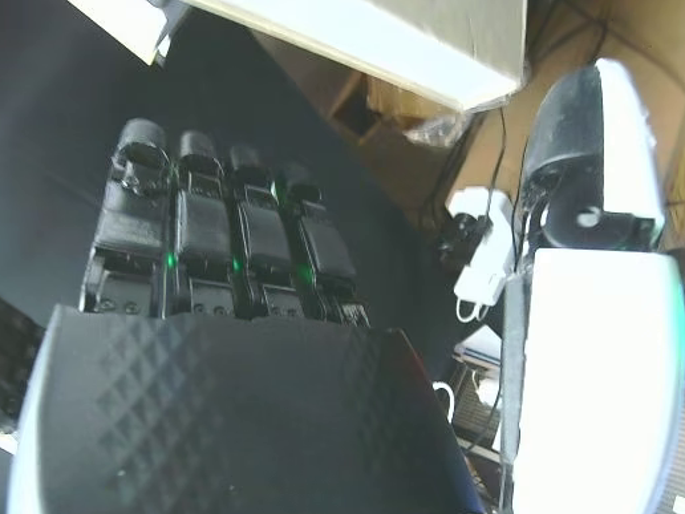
Between the spot at (47, 221) and the spot at (243, 86), which is at greater depth?
[A] the spot at (47, 221)
[B] the spot at (243, 86)
B
Compared with the spot at (197, 75), is the spot at (97, 39) farther from the camera?
[A] No
[B] Yes
A
ok so the spot at (582, 39) and the spot at (467, 134), which one is further away from the camera in this shot
[A] the spot at (467, 134)
[B] the spot at (582, 39)
A
What is the Euclidean distance between the spot at (582, 39) and the spot at (231, 136)?
[A] 1.180 meters
[B] 0.541 meters
B
Quick one: depth of the spot at (231, 136)?
[A] 0.566 meters
[B] 0.867 meters
A
How far off is the spot at (197, 75) from the spot at (467, 134)?
[A] 0.457 meters
[B] 0.322 meters
A
